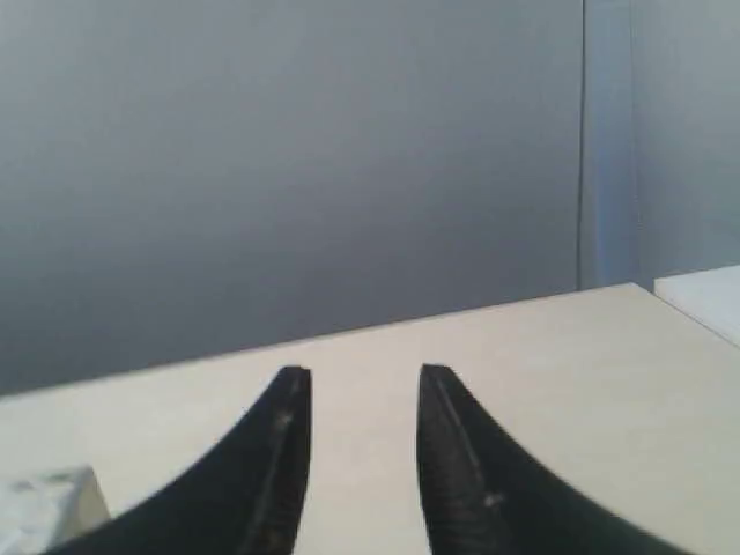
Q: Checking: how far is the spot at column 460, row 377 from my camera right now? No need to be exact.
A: 56 cm
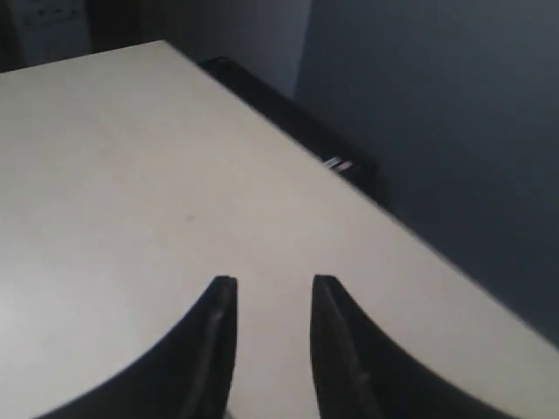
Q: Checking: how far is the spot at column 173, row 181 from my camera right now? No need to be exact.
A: 52 cm
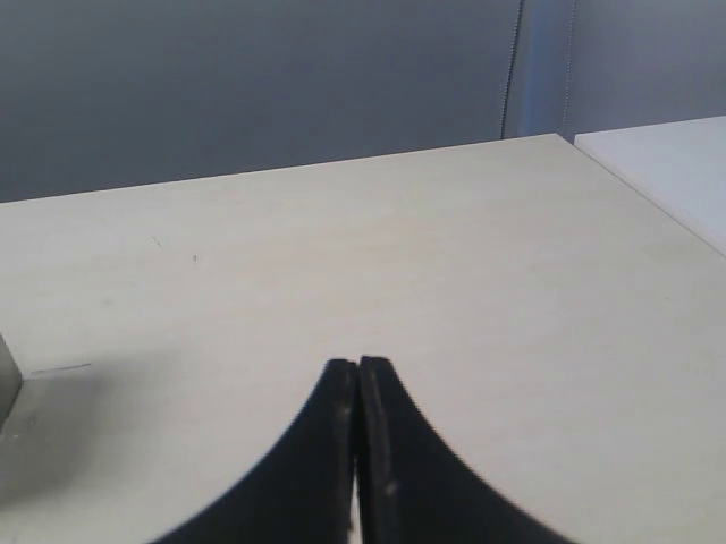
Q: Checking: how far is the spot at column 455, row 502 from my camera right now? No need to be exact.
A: 7 cm
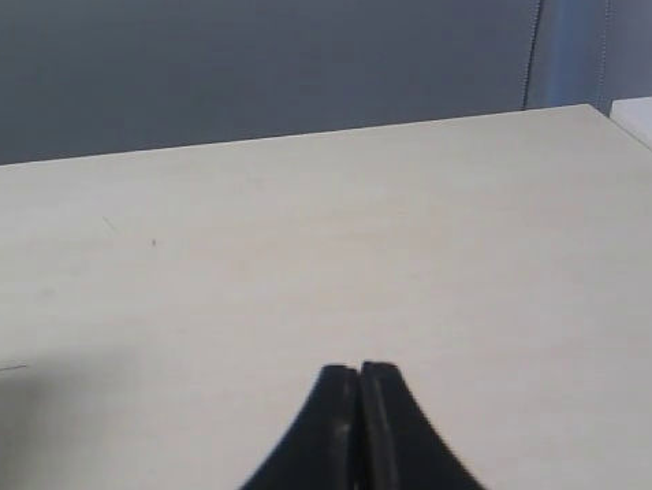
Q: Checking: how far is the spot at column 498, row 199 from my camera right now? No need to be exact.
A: 54 cm
